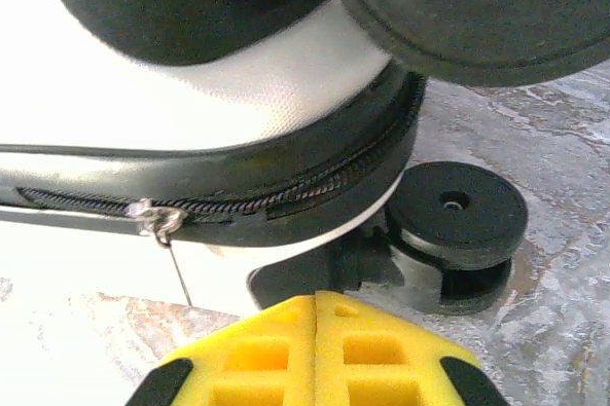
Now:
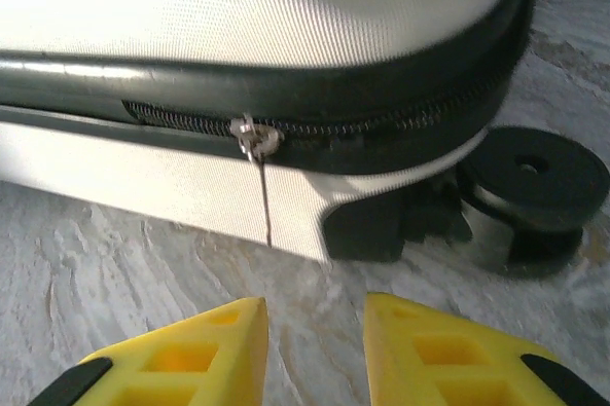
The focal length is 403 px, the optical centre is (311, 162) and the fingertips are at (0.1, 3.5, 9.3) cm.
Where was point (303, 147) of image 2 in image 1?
[207, 222]
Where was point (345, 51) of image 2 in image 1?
[227, 134]
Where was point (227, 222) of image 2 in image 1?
[153, 290]
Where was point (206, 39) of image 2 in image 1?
[88, 127]
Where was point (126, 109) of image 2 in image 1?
[20, 194]
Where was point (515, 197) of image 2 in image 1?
[440, 238]
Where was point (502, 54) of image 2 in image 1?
[395, 115]
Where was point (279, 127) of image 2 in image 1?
[178, 208]
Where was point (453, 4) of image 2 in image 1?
[331, 80]
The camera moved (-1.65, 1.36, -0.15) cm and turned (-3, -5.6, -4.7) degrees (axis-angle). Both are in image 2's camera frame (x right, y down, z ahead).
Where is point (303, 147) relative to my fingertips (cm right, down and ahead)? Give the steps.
Match in image 1: (207, 222)
Lens distortion: small
With the camera's turn undone = (207, 222) rotated by (3, 5.6, 4.7) degrees = (245, 193)
Disparity in x = 245 - 303 = -58 px
Pixels from centre = 245 - 311 = -66 px
Depth = (focal length · move right - pixels from centre · move ahead) / disparity = (403 · (-1.65) - (-66) · (-0.15)) / (-58) = (-664.95 - 9.9) / (-58) = -674.85 / (-58) = 11.6 cm
Right of the camera = (x - centre x) · depth / focal length = (303 - 311) · 11.6 / 403 = -0.2 cm
Down from the camera = (y - centre y) · depth / focal length = (147 - 162) · 11.6 / 403 = -0.4 cm
Offset = (right, down, depth) - fingertips = (-0.2, -0.4, 11.6) - (0.1, 3.5, 9.3) = (-0.3, -3.9, 2.3) cm
Would closing now pinch that exact spot? no
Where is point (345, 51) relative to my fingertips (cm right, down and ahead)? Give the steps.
Match in image 1: (227, 134)
Lens distortion: small
With the camera's turn undone = (227, 134) rotated by (3, 5.6, 4.7) degrees = (270, 108)
Disparity in x = 270 - 345 = -75 px
Pixels from centre = 270 - 311 = -41 px
Depth = (focal length · move right - pixels from centre · move ahead) / disparity = (403 · (-1.65) - (-41) · (-0.15)) / (-75) = (-664.95 - 6.15) / (-75) = -671.1 / (-75) = 8.9 cm
Right of the camera = (x - centre x) · depth / focal length = (345 - 311) · 8.9 / 403 = 0.8 cm
Down from the camera = (y - centre y) · depth / focal length = (51 - 162) · 8.9 / 403 = -2.5 cm
Offset = (right, down, depth) - fingertips = (0.8, -2.5, 8.9) - (0.1, 3.5, 9.3) = (0.7, -6.0, -0.4) cm
Would closing now pinch that exact spot? no
